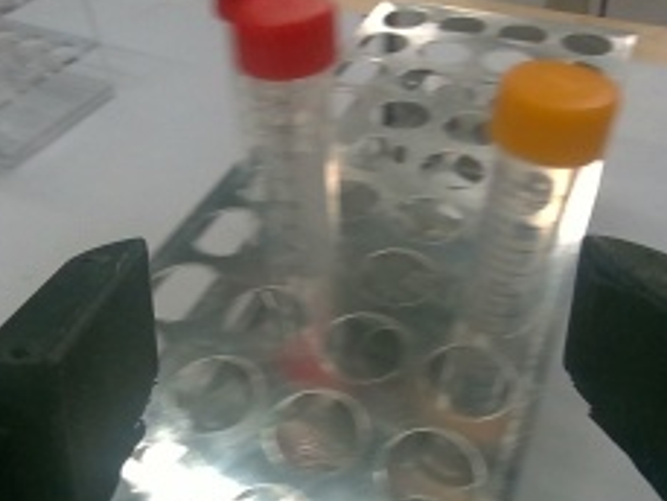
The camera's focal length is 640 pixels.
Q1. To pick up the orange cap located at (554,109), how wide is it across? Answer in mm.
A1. About 20 millimetres, judging by the image.

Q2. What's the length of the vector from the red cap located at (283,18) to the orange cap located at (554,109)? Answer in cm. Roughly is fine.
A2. That's roughly 5 centimetres.

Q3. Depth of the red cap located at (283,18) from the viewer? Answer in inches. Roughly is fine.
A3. About 5 inches.

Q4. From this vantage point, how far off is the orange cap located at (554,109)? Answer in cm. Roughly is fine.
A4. Looks like 11 centimetres.

